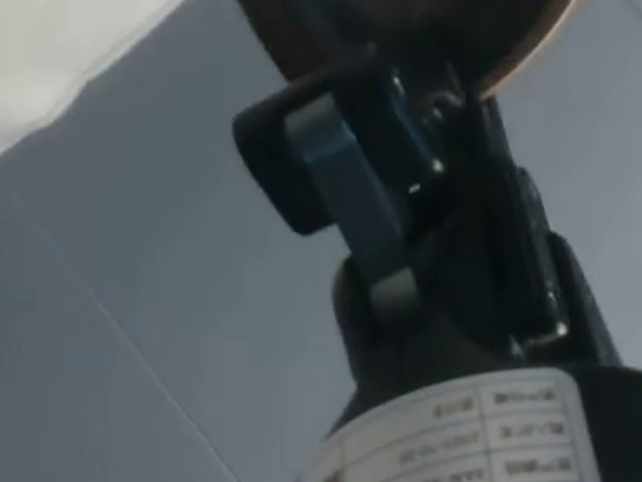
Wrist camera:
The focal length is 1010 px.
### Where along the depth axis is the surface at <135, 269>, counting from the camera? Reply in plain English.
Close to 1.31 metres.

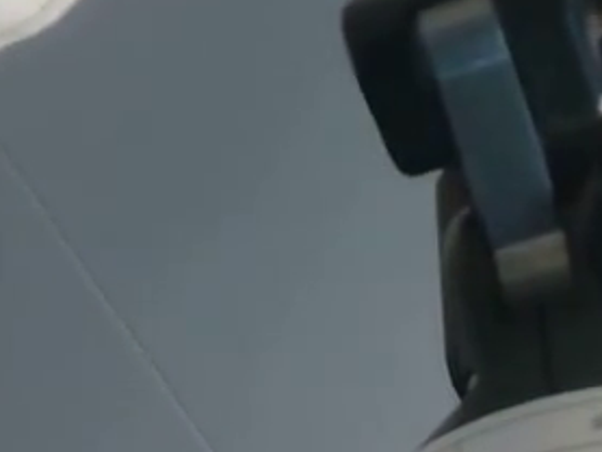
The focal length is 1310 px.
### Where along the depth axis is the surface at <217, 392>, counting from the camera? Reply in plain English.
Close to 1.17 metres.

